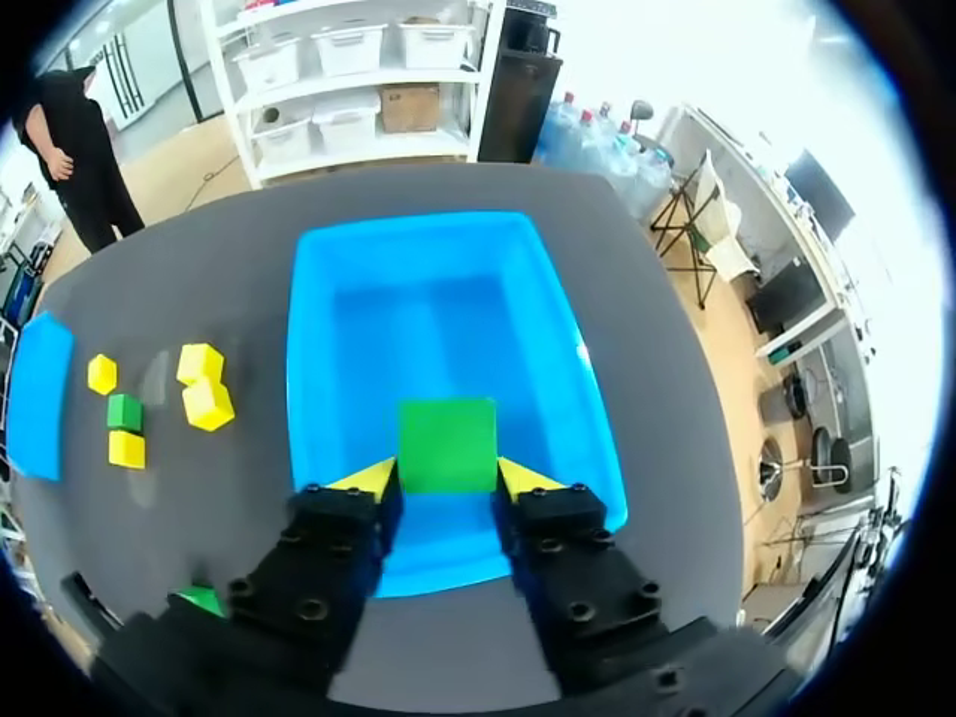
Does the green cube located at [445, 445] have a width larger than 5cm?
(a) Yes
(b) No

(b) No

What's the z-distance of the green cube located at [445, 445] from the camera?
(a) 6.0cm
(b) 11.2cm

(b) 11.2cm

